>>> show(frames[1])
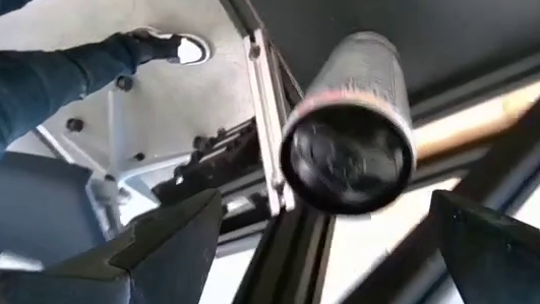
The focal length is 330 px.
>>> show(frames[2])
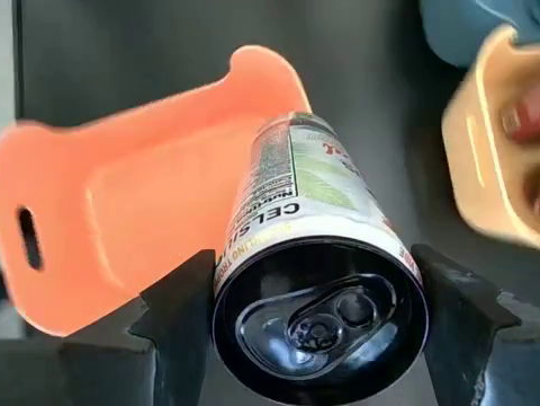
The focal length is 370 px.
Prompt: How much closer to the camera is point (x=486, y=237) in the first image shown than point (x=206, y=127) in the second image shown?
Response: 31.1 centimetres

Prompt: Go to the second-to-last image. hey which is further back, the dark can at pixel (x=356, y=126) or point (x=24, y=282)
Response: the dark can at pixel (x=356, y=126)

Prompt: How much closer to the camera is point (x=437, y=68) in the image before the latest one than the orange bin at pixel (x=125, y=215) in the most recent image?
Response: 16.3 centimetres

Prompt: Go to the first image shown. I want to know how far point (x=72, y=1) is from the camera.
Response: roughly 134.5 centimetres

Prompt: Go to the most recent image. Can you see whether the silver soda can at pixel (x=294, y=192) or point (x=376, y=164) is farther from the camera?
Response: point (x=376, y=164)

